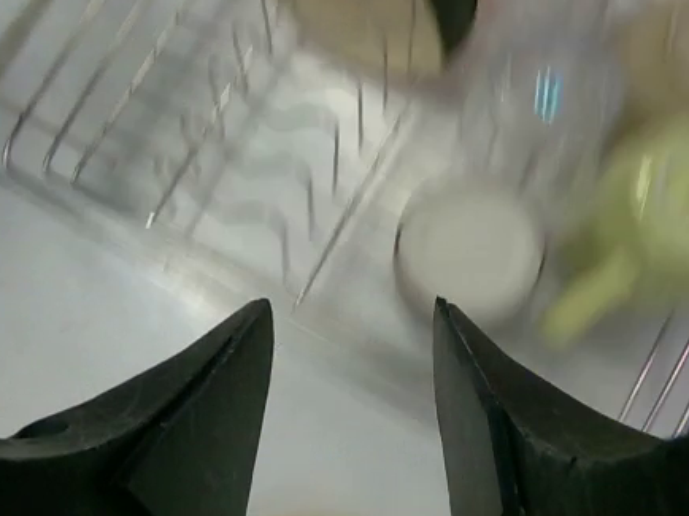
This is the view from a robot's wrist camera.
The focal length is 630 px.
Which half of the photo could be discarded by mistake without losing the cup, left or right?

Left

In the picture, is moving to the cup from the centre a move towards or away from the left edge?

Away from

